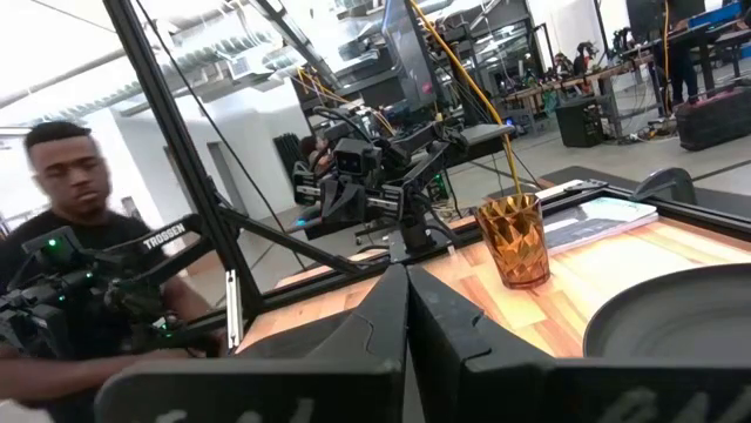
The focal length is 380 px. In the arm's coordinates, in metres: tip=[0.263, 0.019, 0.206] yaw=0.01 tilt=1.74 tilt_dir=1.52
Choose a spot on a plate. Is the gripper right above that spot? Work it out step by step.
Plate: at (670, 311)
Spot straight below the gripper: below the picture
Error right in the picture ≈ 0.220 m
Error up in the picture ≈ 0.231 m
Picture right, in the arm's axes = (cos(yaw), sin(yaw)) = (cos(0.01), sin(0.01)) = (1.000, 0.010)
Picture up, in the arm's axes = (-sin(yaw), cos(yaw)) = (-0.010, 1.000)
Move = error right * picture right + error up * picture up = 0.220 * (1.000, 0.010) + 0.231 * (-0.010, 1.000) = (0.218, 0.233) m
New position = tip + move = (0.263, 0.019) + (0.218, 0.233) = (0.481, 0.252) m
Distance to move = sqrt(0.218^2 + 0.233^2) = 0.319 m
Lined up (within 0.02 m)? 0.319 >= 0.02, so no
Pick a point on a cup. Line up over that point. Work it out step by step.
Cup: at (513, 240)
Spot straight below the gripper: below the picture
Error right in the picture ≈ 0.138 m
Error up in the picture ≈ 0.382 m
Picture right, in the arm's axes = (cos(yaw), sin(yaw)) = (cos(0.01), sin(0.01)) = (1.000, 0.010)
Picture up, in the arm's axes = (-sin(yaw), cos(yaw)) = (-0.010, 1.000)
Move = error right * picture right + error up * picture up = 0.138 * (1.000, 0.010) + 0.382 * (-0.010, 1.000) = (0.134, 0.383) m
New position = tip + move = (0.263, 0.019) + (0.134, 0.383) = (0.397, 0.402) m
Distance to move = sqrt(0.134^2 + 0.383^2) = 0.406 m
Lined up before moving (within 0.02 m)? 0.406 >= 0.02, so no
